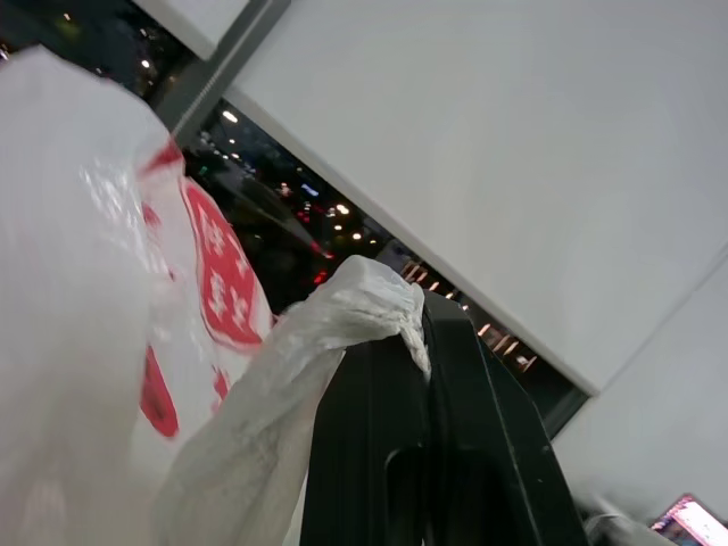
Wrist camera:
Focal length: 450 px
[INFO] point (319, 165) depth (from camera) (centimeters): 87.9
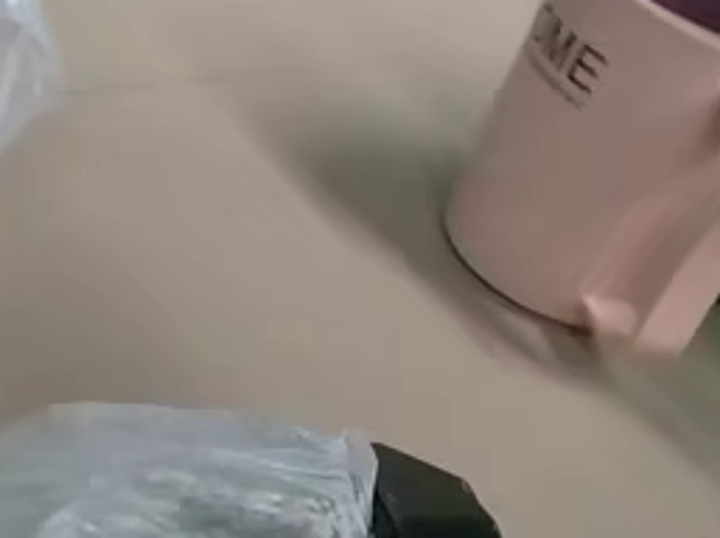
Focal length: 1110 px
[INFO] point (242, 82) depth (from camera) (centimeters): 38.1
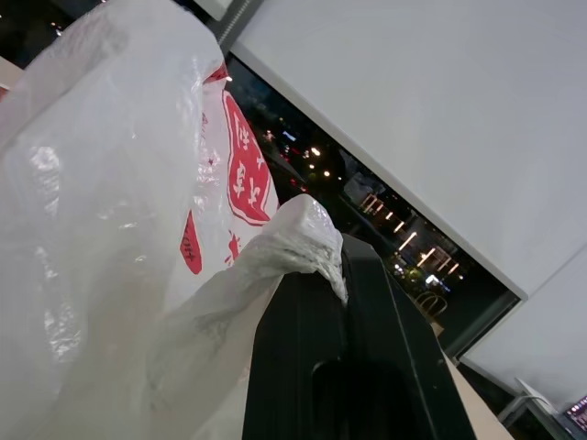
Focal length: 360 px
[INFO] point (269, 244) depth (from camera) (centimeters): 7.4
